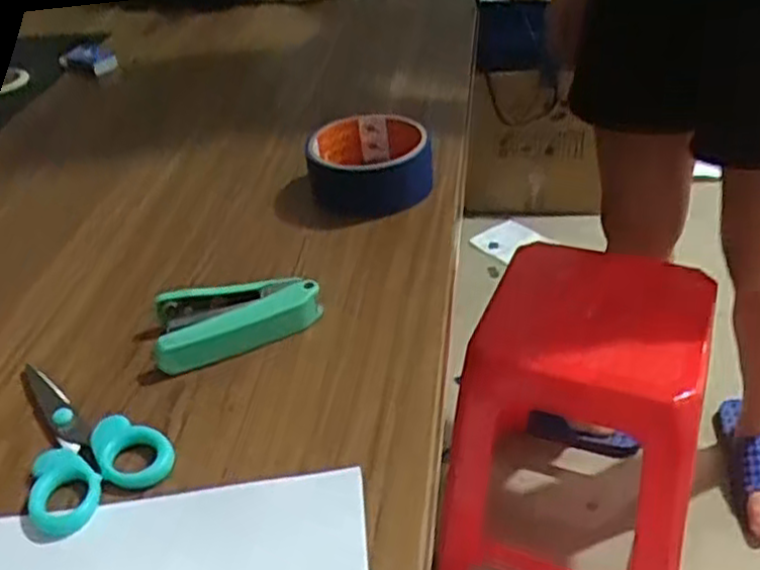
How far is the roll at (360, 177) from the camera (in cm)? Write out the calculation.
Edge pixels: (306, 164), (433, 164)
Physical size ≈ 8.9 cm
Apparent size = 433 − 306 = 127 px
Focal length ≈ 750 px
Distance from the camera = focal length × physical size / apparent size = 750 × 8.9 / 127 = 52.6 cm
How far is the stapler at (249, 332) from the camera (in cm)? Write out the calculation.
Edge pixels: (159, 335), (323, 309)
Physical size ≈ 9.1 cm
Apparent size = √((323 − 159)² + (335 − 309)²) = 166 px
Distance from the camera = focal length × physical size / apparent size = 750 × 9.1 / 166 = 41.1 cm
